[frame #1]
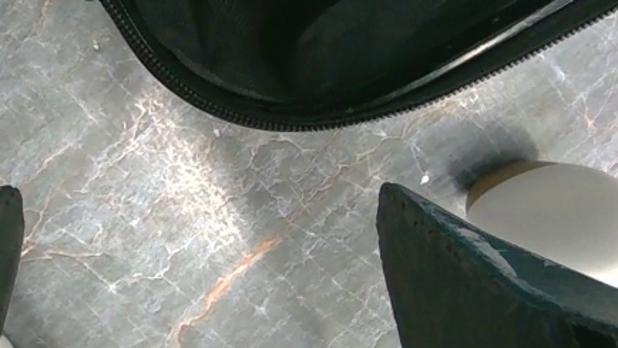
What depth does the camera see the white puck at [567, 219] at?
26.4 centimetres
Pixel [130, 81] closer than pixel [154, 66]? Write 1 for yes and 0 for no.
0
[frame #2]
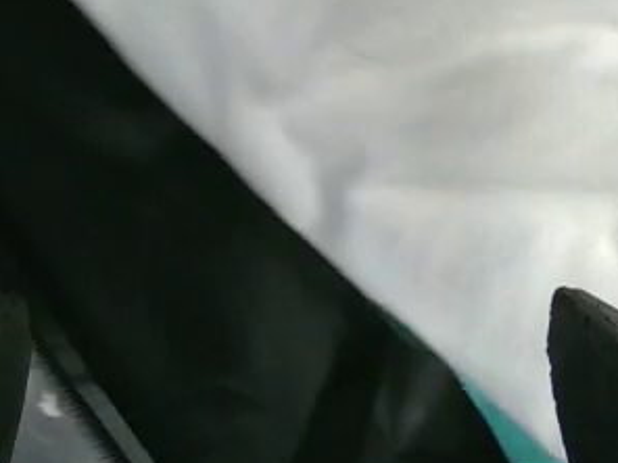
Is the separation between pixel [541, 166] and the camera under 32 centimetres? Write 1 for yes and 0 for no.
1
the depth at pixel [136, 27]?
21.2 centimetres
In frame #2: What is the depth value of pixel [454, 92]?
19.7 centimetres
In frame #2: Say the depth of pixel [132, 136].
26.6 centimetres
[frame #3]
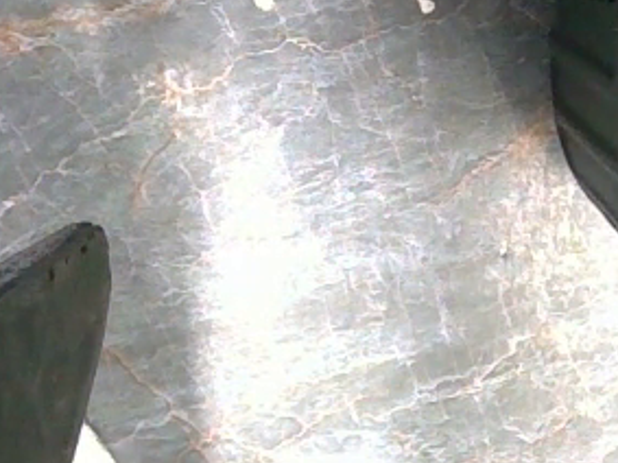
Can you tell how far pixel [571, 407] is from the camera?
33.9 centimetres
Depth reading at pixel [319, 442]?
33.6 centimetres
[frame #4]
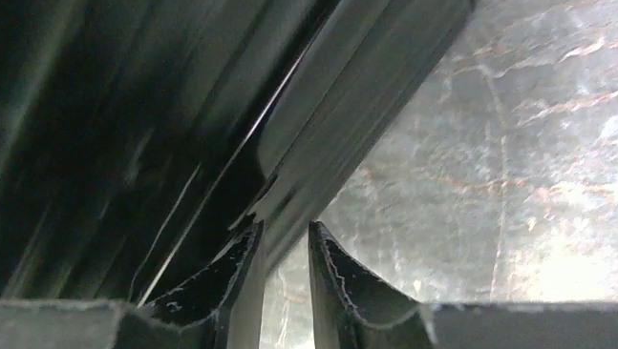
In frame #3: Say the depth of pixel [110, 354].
31.7 centimetres
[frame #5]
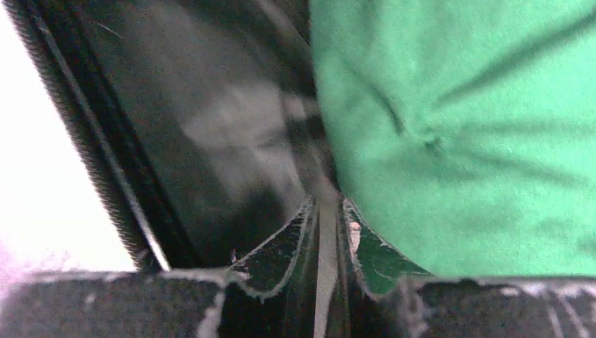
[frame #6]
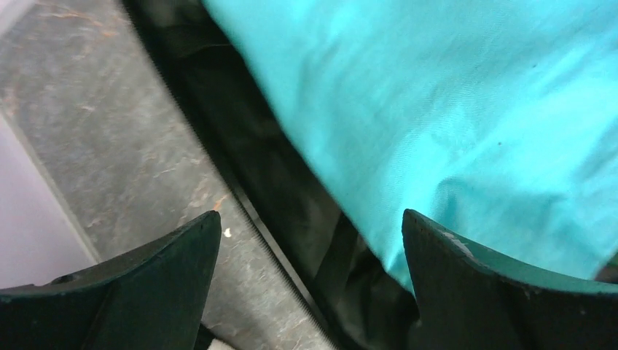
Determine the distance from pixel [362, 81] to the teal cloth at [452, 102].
5.0 centimetres
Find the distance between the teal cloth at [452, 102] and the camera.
16.7 centimetres
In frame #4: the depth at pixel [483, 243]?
19.1 centimetres
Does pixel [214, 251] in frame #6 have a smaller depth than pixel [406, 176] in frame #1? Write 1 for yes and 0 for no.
1
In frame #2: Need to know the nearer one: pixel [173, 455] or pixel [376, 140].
Pixel [376, 140]
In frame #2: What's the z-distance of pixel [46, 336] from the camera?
22.4 centimetres
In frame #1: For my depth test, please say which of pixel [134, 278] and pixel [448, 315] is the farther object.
Pixel [134, 278]
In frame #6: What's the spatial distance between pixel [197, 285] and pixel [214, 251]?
2.2 centimetres
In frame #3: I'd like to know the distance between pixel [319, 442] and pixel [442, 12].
15.3 centimetres
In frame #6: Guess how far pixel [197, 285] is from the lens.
11.9 centimetres
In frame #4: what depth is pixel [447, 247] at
19.7 centimetres
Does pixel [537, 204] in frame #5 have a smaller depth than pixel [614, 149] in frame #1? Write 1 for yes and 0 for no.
1
